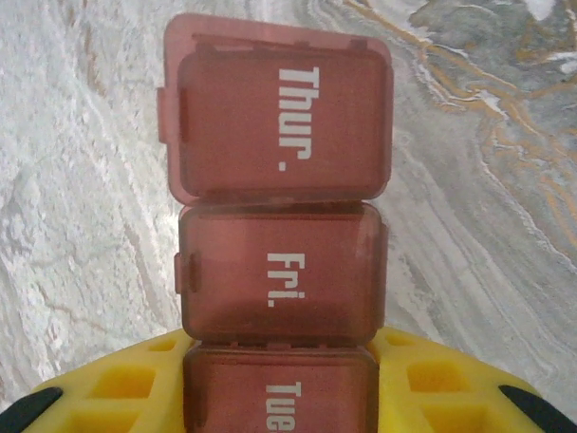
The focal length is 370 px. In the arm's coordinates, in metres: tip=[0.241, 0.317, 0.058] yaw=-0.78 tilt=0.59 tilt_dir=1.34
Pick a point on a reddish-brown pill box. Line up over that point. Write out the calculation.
Reddish-brown pill box: at (276, 112)
Going straight down, the gripper lands at: (278, 345)
Offset right in the picture ≈ 0.011 m
Offset up in the picture ≈ 0.050 m
Picture right, in the arm's axes = (cos(yaw), sin(yaw)) = (cos(-0.78), sin(-0.78)) = (0.711, -0.703)
Picture up, in the arm's axes = (-sin(yaw), cos(yaw)) = (0.703, 0.711)
Move = offset right × picture right + offset up × picture up = 0.011 × (0.711, -0.703) + 0.050 × (0.703, 0.711) = (0.043, 0.028) m
Goal = tip + move = (0.241, 0.317) + (0.043, 0.028) = (0.284, 0.345) m
Length of the move = √(0.043² + 0.028²) = 0.051 m
Lined up already (within 0.02 m)? 0.051 ≥ 0.02, so no
